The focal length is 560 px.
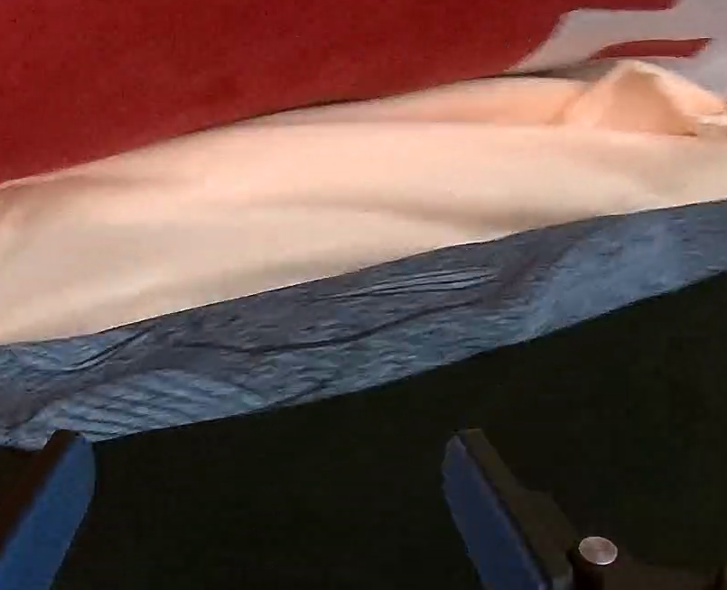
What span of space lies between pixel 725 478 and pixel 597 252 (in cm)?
10.1

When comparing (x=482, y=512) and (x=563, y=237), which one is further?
(x=563, y=237)

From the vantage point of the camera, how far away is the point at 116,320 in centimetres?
17.3

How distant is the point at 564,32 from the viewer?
180 millimetres

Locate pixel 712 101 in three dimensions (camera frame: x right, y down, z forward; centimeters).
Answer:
(17.5, -9.0, 22.1)

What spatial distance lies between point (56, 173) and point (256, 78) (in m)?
0.09

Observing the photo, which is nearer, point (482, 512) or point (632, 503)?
point (482, 512)

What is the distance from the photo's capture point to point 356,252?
0.18 metres

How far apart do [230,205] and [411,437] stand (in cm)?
9.8

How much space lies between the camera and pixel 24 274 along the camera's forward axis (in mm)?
176

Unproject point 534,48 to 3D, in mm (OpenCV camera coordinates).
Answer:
(66, -90, 185)

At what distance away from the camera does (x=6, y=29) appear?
0.11 metres

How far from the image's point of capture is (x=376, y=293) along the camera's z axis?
182 mm

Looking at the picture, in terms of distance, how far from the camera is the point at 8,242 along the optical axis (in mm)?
179

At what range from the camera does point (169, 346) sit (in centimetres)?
17.0

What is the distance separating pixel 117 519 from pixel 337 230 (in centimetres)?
11.8

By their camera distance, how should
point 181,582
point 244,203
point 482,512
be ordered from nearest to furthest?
point 482,512 → point 181,582 → point 244,203
